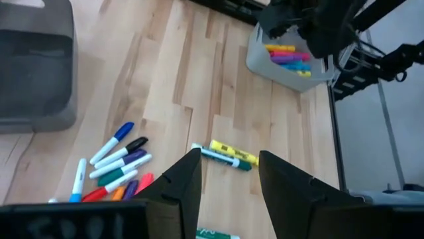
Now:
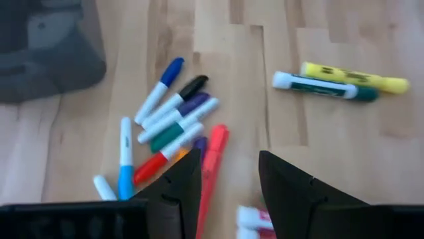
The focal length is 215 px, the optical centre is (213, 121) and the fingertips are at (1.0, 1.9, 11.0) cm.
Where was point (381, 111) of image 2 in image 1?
[252, 177]
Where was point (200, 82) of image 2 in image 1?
[142, 141]
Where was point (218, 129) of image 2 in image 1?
[147, 176]
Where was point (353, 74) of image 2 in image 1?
[239, 152]
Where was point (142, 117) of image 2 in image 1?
[96, 160]
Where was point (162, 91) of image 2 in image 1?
[114, 144]
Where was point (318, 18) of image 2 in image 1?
[229, 110]
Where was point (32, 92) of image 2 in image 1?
[10, 130]
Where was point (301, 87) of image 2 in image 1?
[207, 156]
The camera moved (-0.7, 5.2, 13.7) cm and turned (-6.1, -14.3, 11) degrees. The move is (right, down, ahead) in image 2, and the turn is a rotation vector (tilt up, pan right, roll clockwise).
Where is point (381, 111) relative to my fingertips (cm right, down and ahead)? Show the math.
Match in image 1: (252, 177)
Lens distortion: small
Corrected for the turn = (252, 177) rotated by (6.1, 14.3, -11) degrees = (318, 143)
Disparity in x = 318 - 381 = -63 px
Pixels from centre = 318 - 213 = 105 px
Depth = (focal length * move right - pixels from centre * move ahead) / disparity = (215 * (-0.7) - 105 * 13.7) / (-63) = (-150.5 - 1438.5) / (-63) = -1589 / (-63) = 25.2 cm
Right of the camera ≈ 19.9 cm
Down from the camera ≈ -1.2 cm
From the fingertips = (right, down, depth) - fingertips = (19.9, -1.2, 25.2) - (1.0, 1.9, 11.0) = (18.9, -3.1, 14.2) cm
Would the fingertips close on that exact spot? no
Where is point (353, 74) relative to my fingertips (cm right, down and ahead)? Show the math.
Match in image 1: (239, 152)
Lens distortion: small
Corrected for the turn = (239, 152) rotated by (6.1, 14.3, -11) degrees = (299, 119)
Disparity in x = 299 - 353 = -54 px
Pixels from centre = 299 - 213 = 86 px
Depth = (focal length * move right - pixels from centre * move ahead) / disparity = (215 * (-0.7) - 86 * 13.7) / (-54) = (-150.5 - 1178.2) / (-54) = -1328.7 / (-54) = 24.6 cm
Right of the camera = (x - centre x) * depth / focal length = (353 - 213) * 24.6 / 215 = 16.0 cm
Down from the camera = (y - centre y) * depth / focal length = (74 - 121) * 24.6 / 215 = -5.4 cm
From the fingertips = (right, down, depth) - fingertips = (16.0, -5.4, 24.6) - (1.0, 1.9, 11.0) = (15.0, -7.3, 13.6) cm
Would the fingertips close on that exact spot? no
